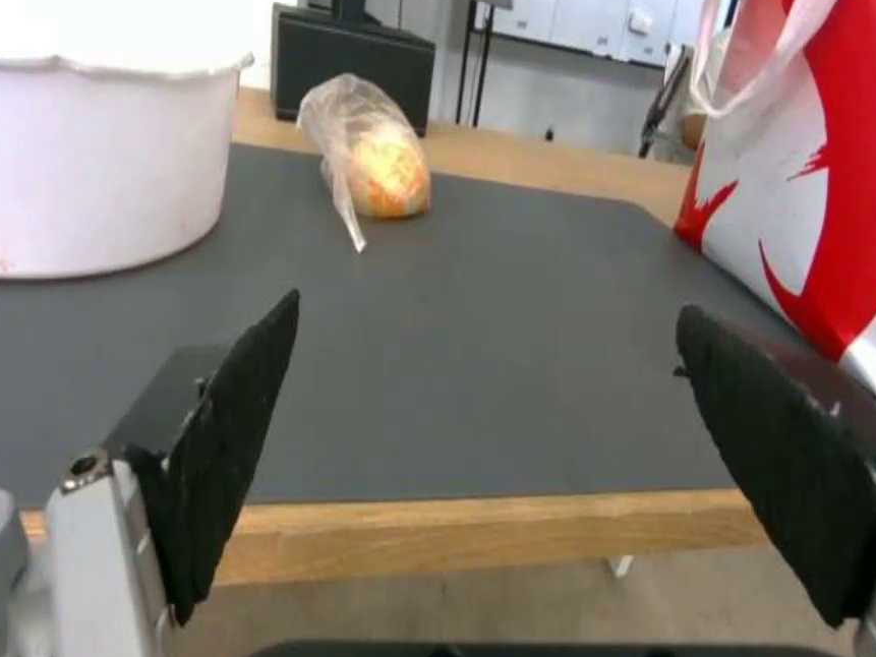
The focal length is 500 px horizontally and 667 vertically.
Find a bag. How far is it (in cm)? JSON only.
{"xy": [375, 170], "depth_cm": 39.4}
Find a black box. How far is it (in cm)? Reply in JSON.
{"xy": [317, 46], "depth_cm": 60.8}
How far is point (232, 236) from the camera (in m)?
0.335
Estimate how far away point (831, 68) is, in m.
0.325
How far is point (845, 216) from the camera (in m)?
0.331
